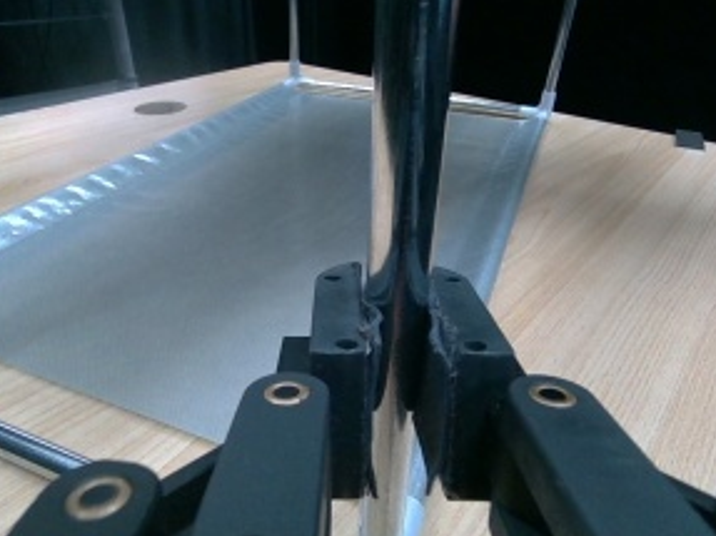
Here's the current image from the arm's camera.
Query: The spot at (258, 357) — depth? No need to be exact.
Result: 22 centimeters
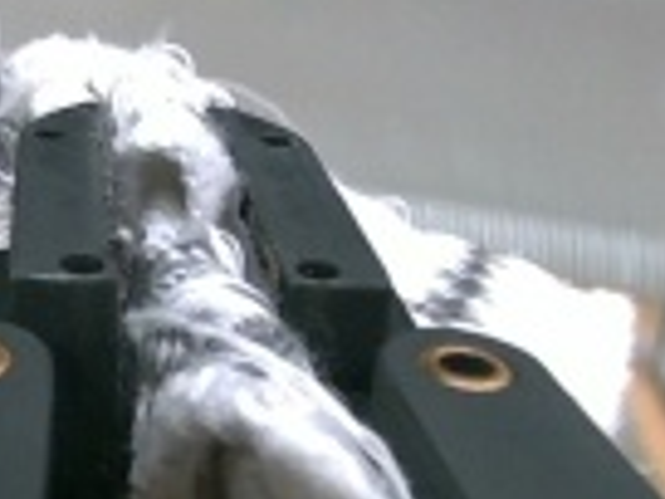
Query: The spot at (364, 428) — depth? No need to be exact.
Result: 8 centimeters
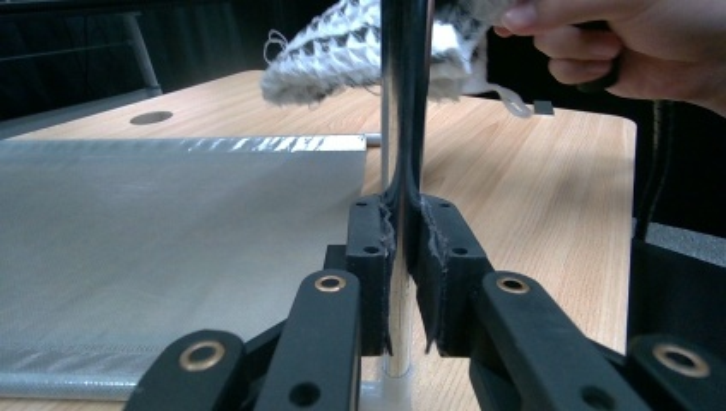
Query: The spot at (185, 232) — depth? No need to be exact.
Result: 26 centimeters
